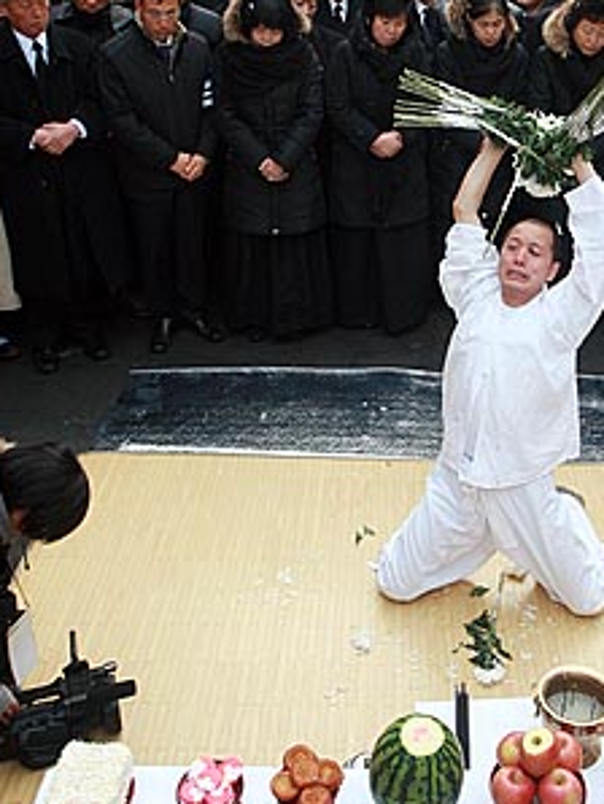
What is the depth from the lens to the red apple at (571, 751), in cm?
208.6
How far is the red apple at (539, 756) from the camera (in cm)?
203.7
